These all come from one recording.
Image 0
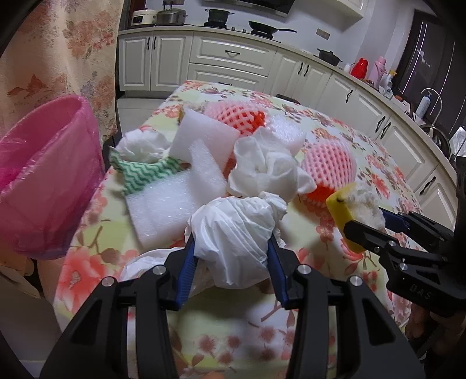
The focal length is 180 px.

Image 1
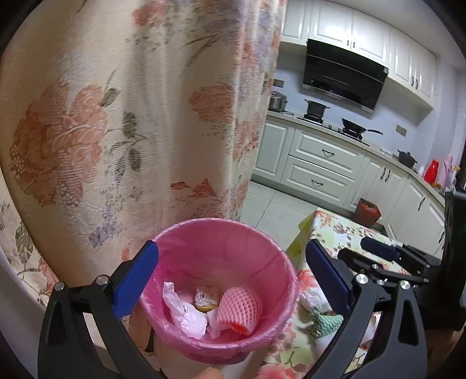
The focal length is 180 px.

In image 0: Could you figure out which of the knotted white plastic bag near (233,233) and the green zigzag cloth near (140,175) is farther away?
The green zigzag cloth.
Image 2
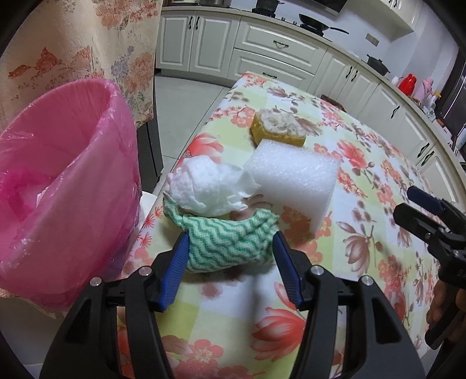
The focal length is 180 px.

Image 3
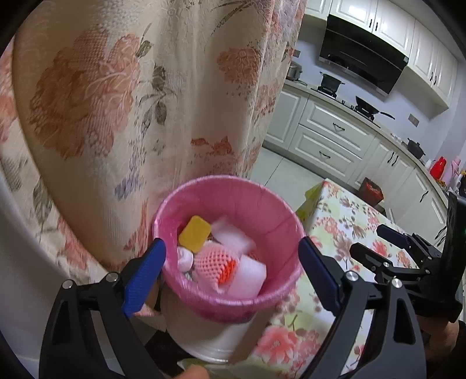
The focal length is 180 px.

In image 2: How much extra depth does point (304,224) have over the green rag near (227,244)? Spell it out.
Six centimetres.
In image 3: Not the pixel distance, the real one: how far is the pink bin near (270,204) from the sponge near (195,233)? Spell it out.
Sixteen centimetres.
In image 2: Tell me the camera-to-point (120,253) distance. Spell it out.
Fourteen centimetres.
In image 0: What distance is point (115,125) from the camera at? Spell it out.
Fifty-two centimetres.
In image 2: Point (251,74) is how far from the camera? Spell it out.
Thirty-seven centimetres.
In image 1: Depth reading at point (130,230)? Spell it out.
Twenty-two centimetres.
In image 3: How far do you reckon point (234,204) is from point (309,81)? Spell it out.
Two hundred six centimetres.
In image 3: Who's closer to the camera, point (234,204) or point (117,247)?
Point (117,247).
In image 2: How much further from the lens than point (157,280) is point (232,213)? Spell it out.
Nine centimetres.
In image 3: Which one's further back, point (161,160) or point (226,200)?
Point (226,200).
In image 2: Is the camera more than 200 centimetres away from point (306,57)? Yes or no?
No.
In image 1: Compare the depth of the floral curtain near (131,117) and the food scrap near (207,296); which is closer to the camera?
The floral curtain.
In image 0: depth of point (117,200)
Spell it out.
Eighteen centimetres.
